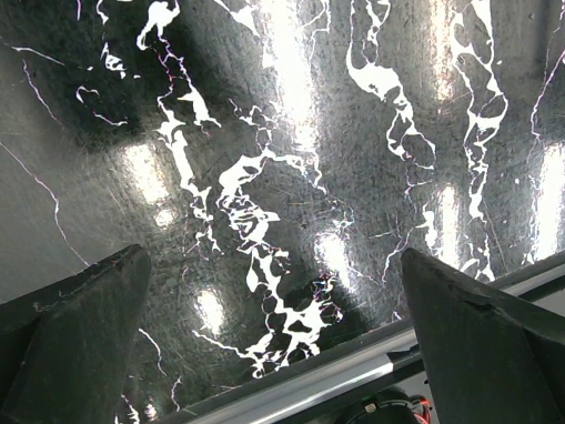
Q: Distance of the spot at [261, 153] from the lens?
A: around 21.0 cm
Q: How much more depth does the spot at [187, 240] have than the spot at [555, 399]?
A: around 15.4 cm
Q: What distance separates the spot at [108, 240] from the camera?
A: around 20.9 cm
